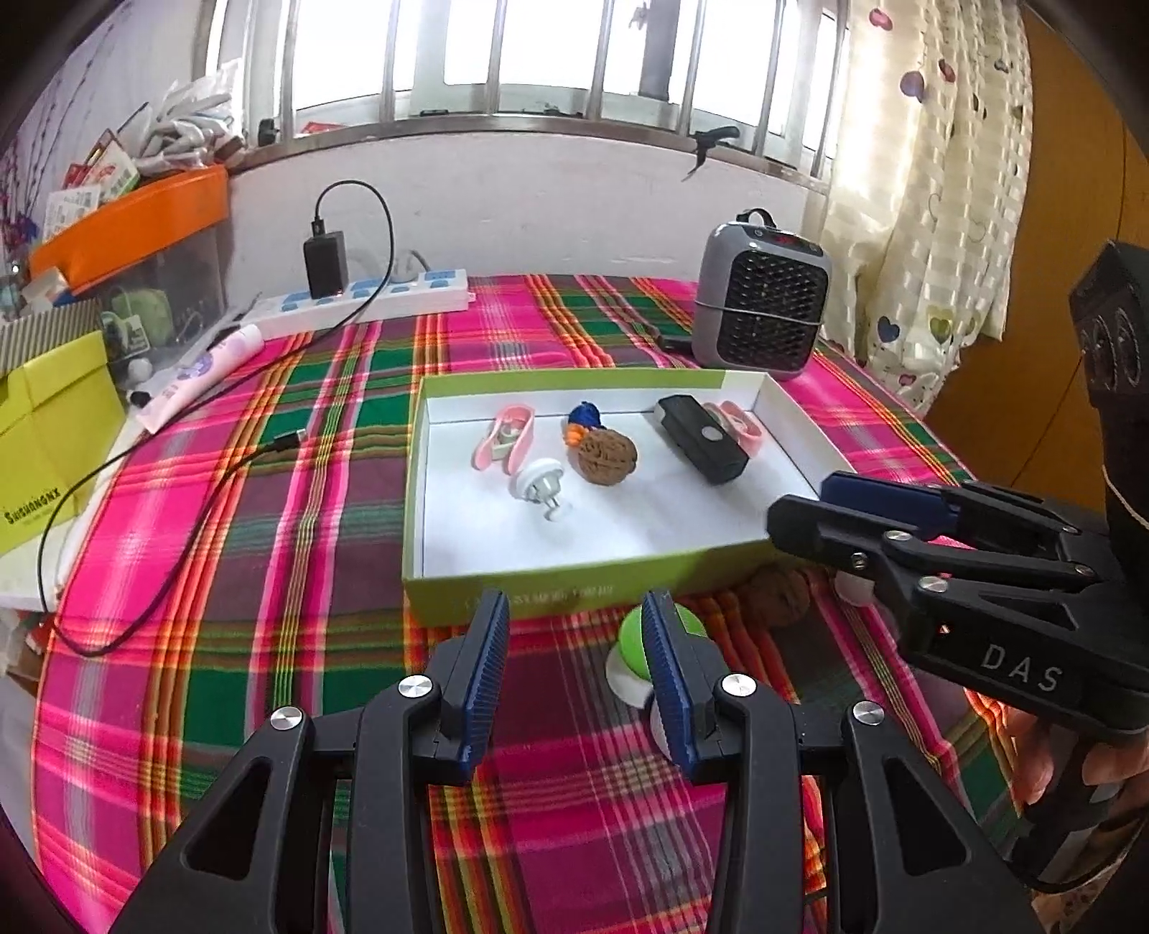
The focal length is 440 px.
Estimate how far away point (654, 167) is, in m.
0.50
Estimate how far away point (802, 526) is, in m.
0.12
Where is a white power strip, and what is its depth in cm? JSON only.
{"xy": [432, 293], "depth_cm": 39.3}
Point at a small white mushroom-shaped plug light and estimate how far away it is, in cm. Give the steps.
Pixel: (536, 484)
Opposite edges: (515, 495), (560, 487)
Apparent size = √((560 − 515)² + (495 − 487)²) = 46 px
Actual size ≈ 2.3 cm
Distance from the camera = focal length × actual size ÷ apparent size = 440 × 2.3 ÷ 46 = 22.0 cm
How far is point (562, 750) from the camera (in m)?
0.14
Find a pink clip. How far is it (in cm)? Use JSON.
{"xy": [740, 423], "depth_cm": 28.3}
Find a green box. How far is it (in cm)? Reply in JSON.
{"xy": [664, 494], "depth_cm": 24.3}
